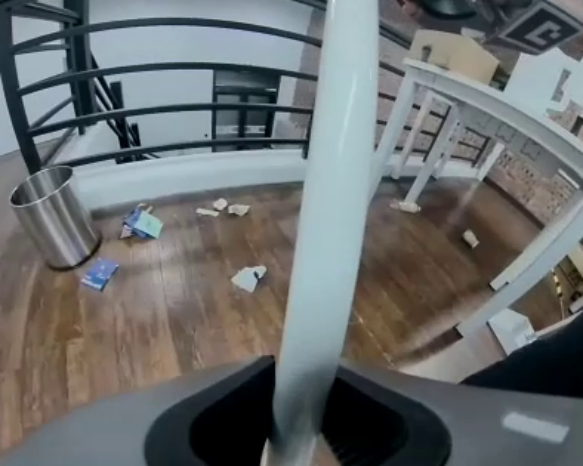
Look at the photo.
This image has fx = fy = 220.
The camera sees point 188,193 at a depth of 105 cm.
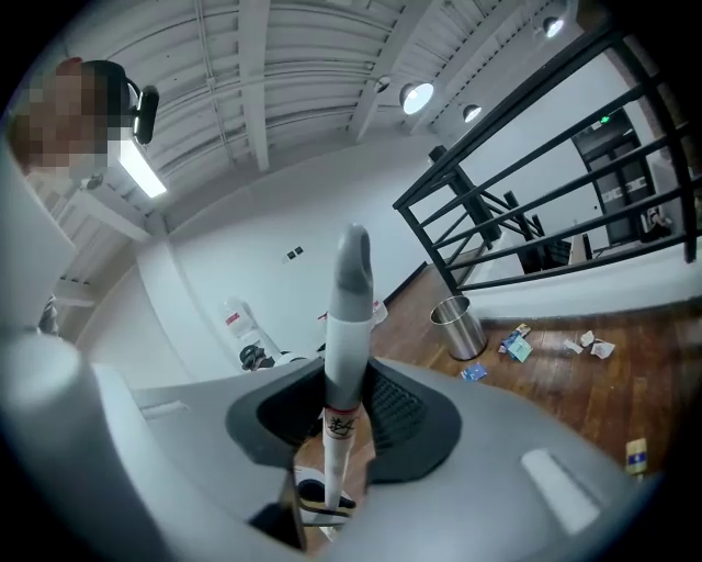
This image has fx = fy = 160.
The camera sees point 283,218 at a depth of 210 cm.
